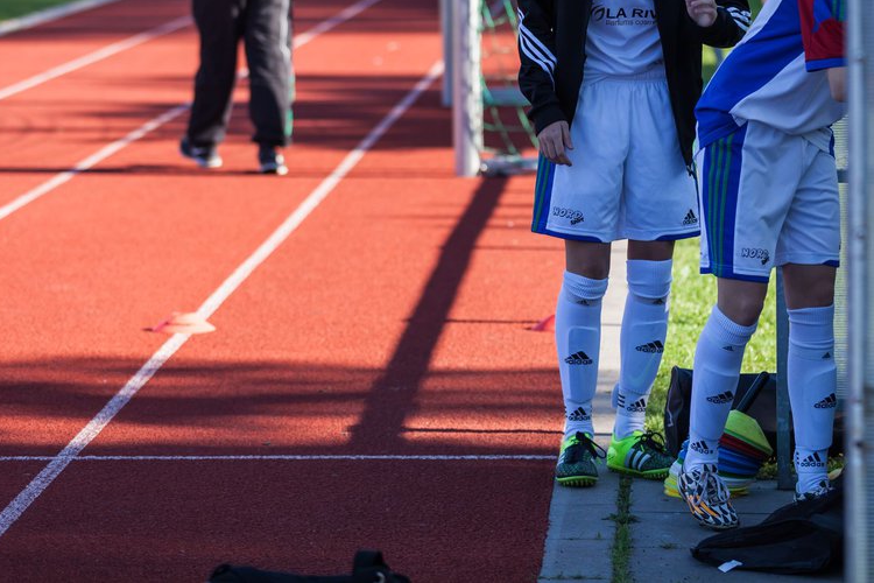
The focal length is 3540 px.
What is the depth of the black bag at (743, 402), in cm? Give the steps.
Endpoints: (663, 412), (776, 413)
Real size ≈ 31.4 cm
Size in pixels = √((776 - 663)² + (413 - 412)²) = 113 px
Depth = focal length × real size / size in pixels = 3540 × 31.4 / 113 = 983.7 cm
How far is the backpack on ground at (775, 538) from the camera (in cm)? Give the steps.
Endpoints: (691, 555), (843, 485)
Real size ≈ 38.7 cm
Size in pixels = √((843 - 691)² + (555 - 485)²) = 167 px
Depth = focal length × real size / size in pixels = 3540 × 38.7 / 167 = 820.3 cm
